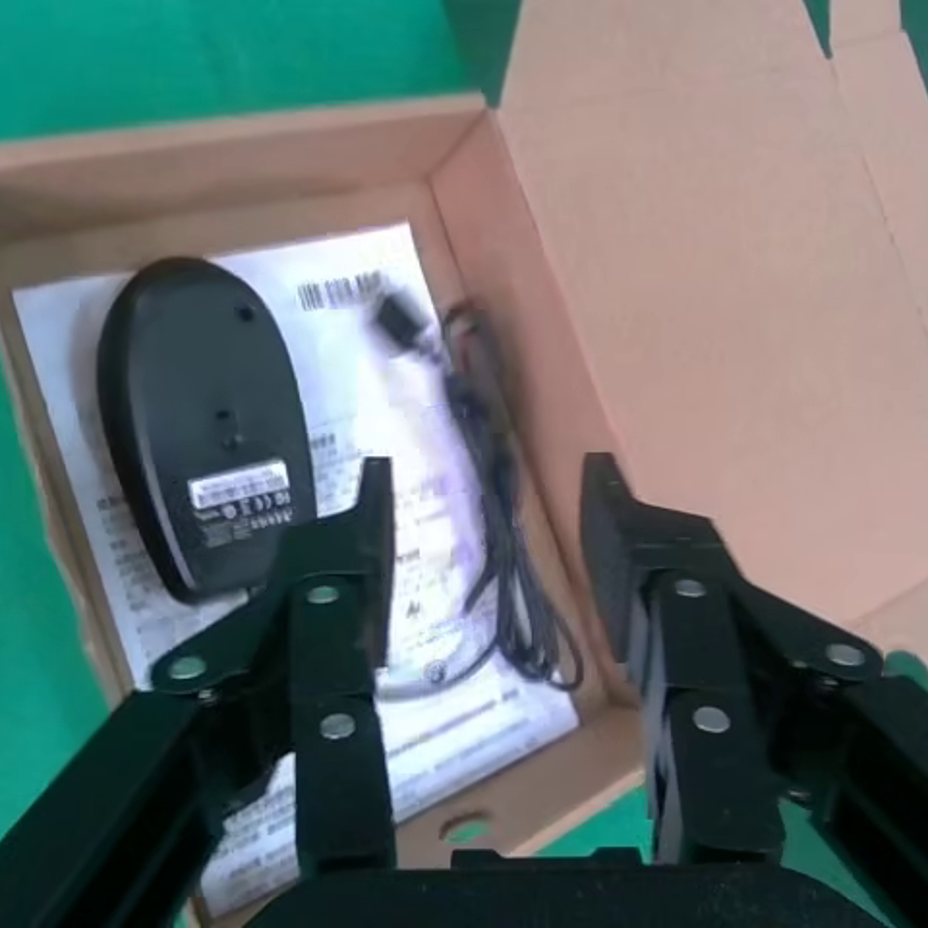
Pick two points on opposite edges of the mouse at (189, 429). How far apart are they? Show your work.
True size ≈ 5.7 cm
Endpoints: (111, 453), (298, 396)
Size in pixels = √((298 − 111)² + (453 − 396)²) = 195 px
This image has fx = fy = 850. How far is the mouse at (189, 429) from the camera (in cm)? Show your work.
Distance from the camera = focal length × true size ÷ size in pixels = 850 × 5.7 ÷ 195 = 24.8 cm
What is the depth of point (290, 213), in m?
0.30
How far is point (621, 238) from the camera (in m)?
0.30
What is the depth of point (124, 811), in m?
0.09
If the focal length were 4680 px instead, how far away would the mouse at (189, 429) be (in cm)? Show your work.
Distance from the camera = focal length × true size ÷ size in pixels = 4680 × 5.7 ÷ 195 = 136.8 cm
